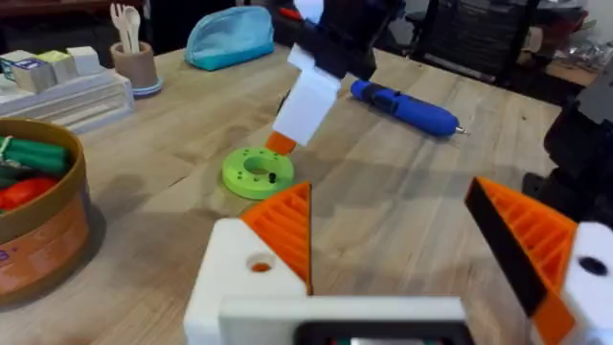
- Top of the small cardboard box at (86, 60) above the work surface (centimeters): 8.1
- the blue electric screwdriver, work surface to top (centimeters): 3.9
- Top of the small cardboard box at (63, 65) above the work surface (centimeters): 8.1
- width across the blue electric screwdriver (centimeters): 4.2
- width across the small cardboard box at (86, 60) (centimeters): 3.2
